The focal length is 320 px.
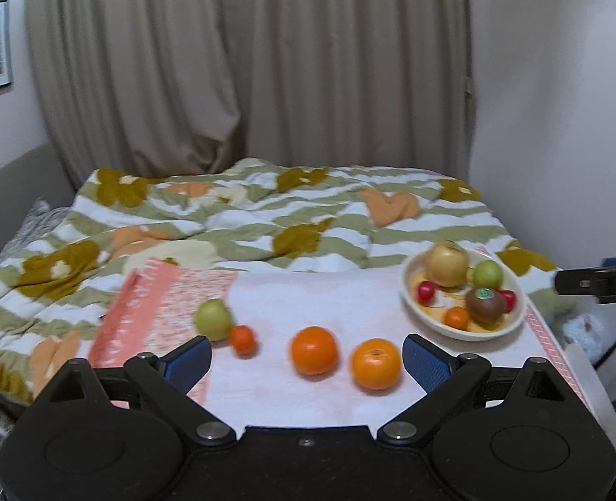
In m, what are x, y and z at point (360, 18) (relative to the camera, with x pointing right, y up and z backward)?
(0.230, 1.031, -1.115)

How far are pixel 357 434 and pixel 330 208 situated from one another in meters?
1.006

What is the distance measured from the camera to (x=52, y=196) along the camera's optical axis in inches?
47.39

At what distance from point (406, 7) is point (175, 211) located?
133.4cm

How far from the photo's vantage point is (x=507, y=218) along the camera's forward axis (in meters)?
1.115

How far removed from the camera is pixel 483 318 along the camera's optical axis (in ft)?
1.204

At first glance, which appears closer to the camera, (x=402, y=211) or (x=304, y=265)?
(x=304, y=265)

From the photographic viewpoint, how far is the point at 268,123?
4.614 feet

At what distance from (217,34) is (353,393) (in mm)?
1374

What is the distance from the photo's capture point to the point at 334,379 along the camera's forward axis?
34.2 cm

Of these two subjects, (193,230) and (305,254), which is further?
(193,230)

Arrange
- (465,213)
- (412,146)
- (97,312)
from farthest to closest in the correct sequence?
(412,146) > (465,213) > (97,312)

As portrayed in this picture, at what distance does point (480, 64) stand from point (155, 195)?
1.462m

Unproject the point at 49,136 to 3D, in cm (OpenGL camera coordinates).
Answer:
(-137.3, 63.3, -119.0)

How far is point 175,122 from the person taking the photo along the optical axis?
1288 millimetres

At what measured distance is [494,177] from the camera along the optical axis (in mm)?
1169

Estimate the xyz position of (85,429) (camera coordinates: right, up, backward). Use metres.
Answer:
(-0.049, -0.039, -0.049)

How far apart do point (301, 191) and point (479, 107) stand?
91.0 cm

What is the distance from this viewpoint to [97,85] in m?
1.126

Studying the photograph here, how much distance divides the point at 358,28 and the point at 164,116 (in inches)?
37.59

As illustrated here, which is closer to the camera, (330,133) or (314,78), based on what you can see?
(314,78)

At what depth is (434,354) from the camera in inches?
4.33

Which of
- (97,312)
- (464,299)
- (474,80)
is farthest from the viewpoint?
(474,80)
